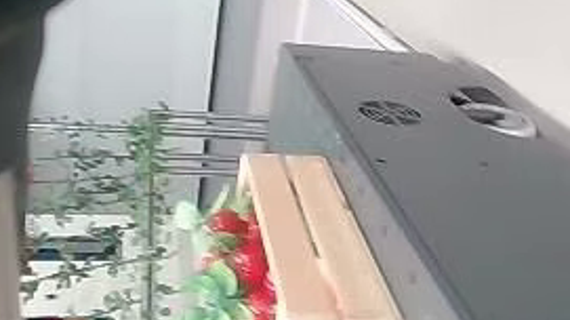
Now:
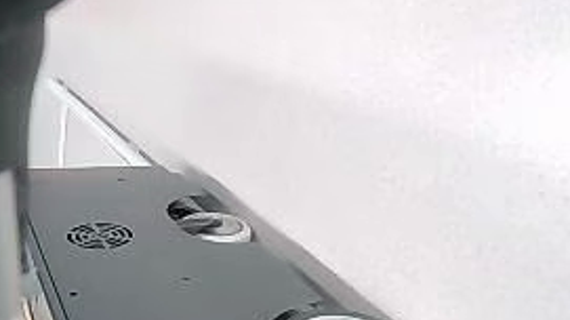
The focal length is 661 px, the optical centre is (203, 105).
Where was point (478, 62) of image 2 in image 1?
out of view
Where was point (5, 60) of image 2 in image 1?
on the gripper
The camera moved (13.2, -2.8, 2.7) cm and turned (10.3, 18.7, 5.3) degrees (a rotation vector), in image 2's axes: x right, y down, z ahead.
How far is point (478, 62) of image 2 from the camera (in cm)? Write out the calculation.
Same point in image 1: out of view, so can't triangulate
Estimated depth: about 72.2 cm
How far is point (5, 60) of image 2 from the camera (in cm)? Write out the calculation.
Same point in image 1: it moves with the camera, so can't triangulate
Estimated depth: about 6.1 cm
